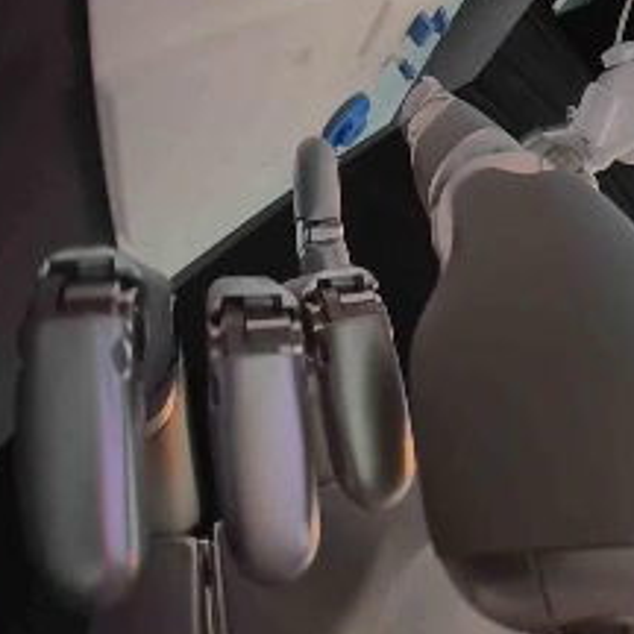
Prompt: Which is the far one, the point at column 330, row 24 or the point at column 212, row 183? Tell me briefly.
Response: Probably the point at column 212, row 183.

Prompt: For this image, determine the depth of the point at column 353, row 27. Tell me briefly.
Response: About 9.9 inches.

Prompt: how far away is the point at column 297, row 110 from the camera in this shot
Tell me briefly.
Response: 11.6 inches or so.

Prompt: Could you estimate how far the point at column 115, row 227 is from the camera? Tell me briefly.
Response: Looks like 9.2 inches.

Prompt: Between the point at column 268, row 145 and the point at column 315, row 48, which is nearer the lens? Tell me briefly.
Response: the point at column 315, row 48

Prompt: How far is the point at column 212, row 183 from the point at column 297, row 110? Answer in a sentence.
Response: That's roughly 3.2 inches.

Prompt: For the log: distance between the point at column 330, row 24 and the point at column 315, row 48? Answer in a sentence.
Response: I get 0.7 inches.

